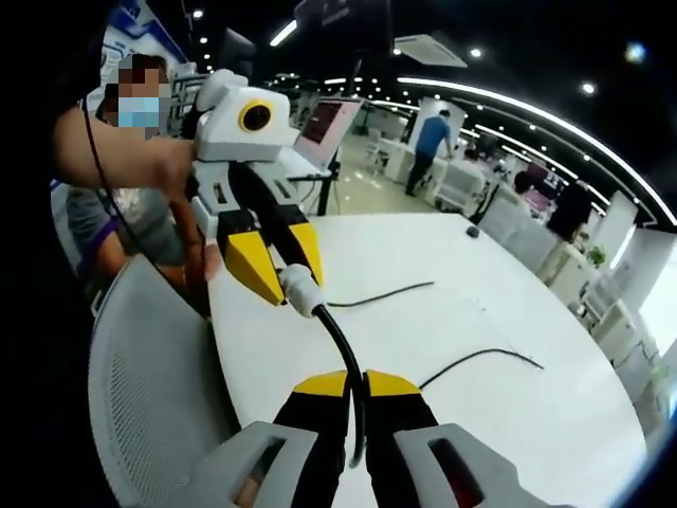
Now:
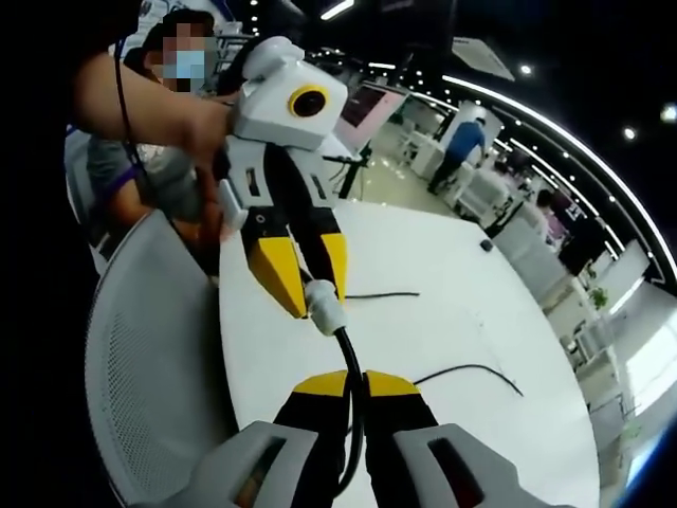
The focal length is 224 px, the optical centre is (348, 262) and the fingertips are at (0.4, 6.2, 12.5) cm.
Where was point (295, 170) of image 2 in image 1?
[258, 179]
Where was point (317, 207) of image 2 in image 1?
[283, 205]
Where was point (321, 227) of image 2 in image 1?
[288, 219]
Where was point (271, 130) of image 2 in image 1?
[230, 149]
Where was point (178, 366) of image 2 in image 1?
[184, 401]
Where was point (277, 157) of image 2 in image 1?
[240, 171]
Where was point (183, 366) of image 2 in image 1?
[189, 401]
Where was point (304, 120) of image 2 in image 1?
[255, 133]
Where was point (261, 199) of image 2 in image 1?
[229, 205]
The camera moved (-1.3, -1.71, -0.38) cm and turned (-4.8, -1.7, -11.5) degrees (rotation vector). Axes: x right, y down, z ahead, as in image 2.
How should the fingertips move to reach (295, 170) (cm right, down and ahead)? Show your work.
Match in image 1: (258, 179)
Lens distortion: too large to triangulate
Estimated depth ≈ 15.8 cm
Right of the camera ≈ -4.0 cm
Down from the camera ≈ -7.0 cm
Offset = (right, down, depth) - fingertips = (-4.0, -7.0, 15.8) - (0.4, 6.2, 12.5) = (-4.4, -13.2, 3.3) cm
Between the fingers? no
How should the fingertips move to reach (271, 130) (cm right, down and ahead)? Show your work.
Match in image 1: (230, 149)
Lens distortion: too large to triangulate
Estimated depth ≈ 13.7 cm
Right of the camera ≈ -5.7 cm
Down from the camera ≈ -9.7 cm
Offset = (right, down, depth) - fingertips = (-5.7, -9.7, 13.7) - (0.4, 6.2, 12.5) = (-6.1, -15.9, 1.2) cm
Between the fingers? no
